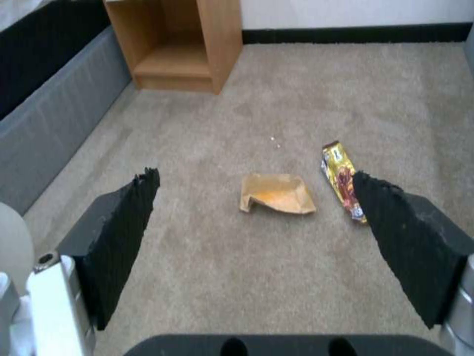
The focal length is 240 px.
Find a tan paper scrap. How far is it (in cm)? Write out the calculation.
Position in the image: (276, 193)
Edges: (241, 192), (310, 194)
Span in the image = sqrt((310 - 241)^2 + (194 - 192)^2) = 69 px
True span ≈ 16.4 cm
Distance = focal length * true span / span in the image = 240 * 16.4 / 69 = 57.0 cm
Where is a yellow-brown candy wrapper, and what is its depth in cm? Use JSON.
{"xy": [341, 178], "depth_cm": 60.3}
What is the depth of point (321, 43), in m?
1.013
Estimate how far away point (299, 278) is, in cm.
50.5
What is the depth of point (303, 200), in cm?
56.0
